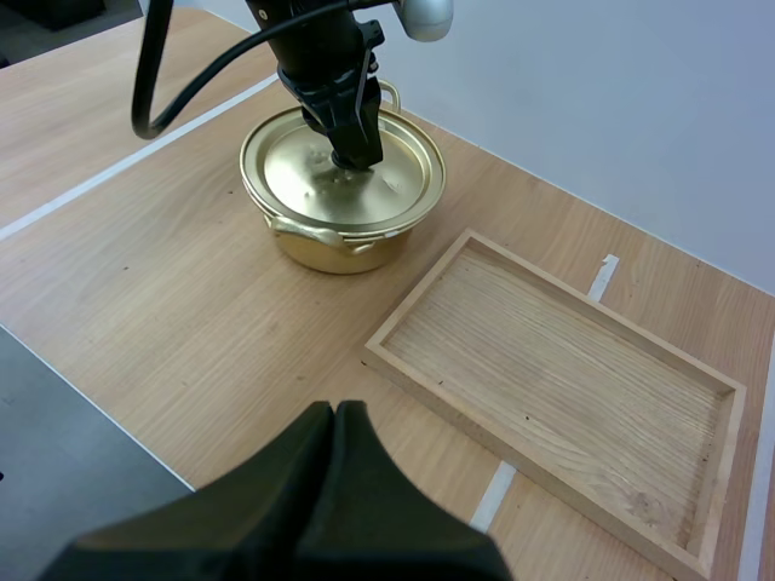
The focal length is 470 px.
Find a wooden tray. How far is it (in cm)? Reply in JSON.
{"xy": [623, 424], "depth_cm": 35.2}
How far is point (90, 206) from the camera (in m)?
0.422
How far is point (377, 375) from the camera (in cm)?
36.0
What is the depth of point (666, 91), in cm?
39.9
